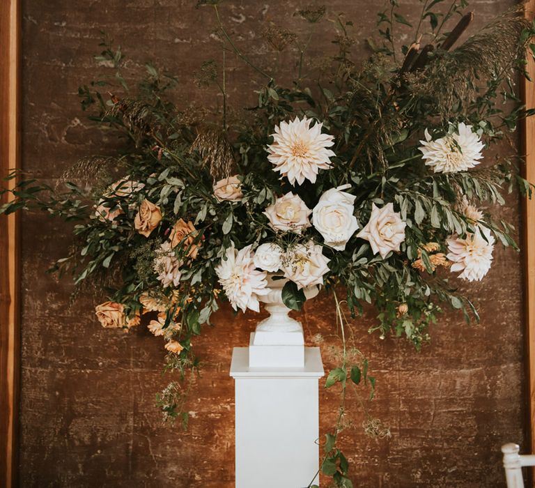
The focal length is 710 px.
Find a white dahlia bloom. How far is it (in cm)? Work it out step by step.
Pixel: (300, 150)
Opposite edges: (278, 125), (318, 170)
Size in the image = sqrt((318 - 278)^2 + (170 - 125)^2) = 60 px
Real size ≈ 15.2 cm
Depth = focal length * real size / size in the image = 710 * 15.2 / 60 = 179.9 cm
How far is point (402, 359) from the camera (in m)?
2.39
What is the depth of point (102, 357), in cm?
238.7
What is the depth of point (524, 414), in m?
2.42
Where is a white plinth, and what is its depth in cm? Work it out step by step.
Pixel: (275, 353)
Opposite edges: (249, 351), (304, 356)
Size in the image = sqrt((304 - 249)^2 + (356 - 351)^2) = 55 px
Real size ≈ 15.2 cm
Depth = focal length * real size / size in the image = 710 * 15.2 / 55 = 196.2 cm
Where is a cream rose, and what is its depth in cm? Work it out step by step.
Pixel: (336, 217)
Opposite edges: (336, 188), (336, 249)
Size in the image = 249 - 188 = 61 px
Real size ≈ 15.2 cm
Depth = focal length * real size / size in the image = 710 * 15.2 / 61 = 176.9 cm
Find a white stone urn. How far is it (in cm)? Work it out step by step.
Pixel: (280, 317)
Opposite edges: (275, 345), (285, 278)
Size in the image = sqrt((285 - 275)^2 + (345 - 278)^2) = 68 px
Real size ≈ 18.8 cm
Depth = focal length * real size / size in the image = 710 * 18.8 / 68 = 196.3 cm
